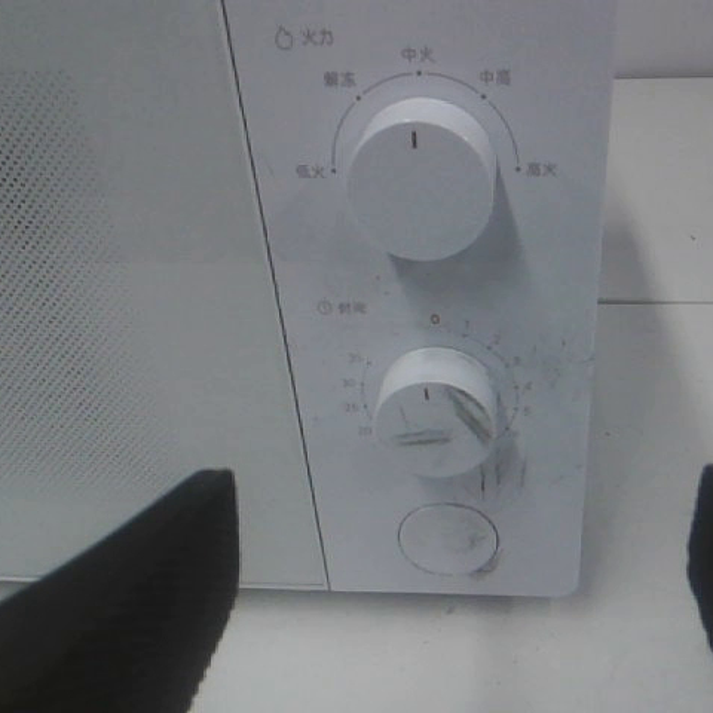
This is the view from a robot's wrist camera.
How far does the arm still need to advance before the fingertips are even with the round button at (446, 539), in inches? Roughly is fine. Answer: 5 in
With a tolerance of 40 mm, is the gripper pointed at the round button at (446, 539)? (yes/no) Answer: No
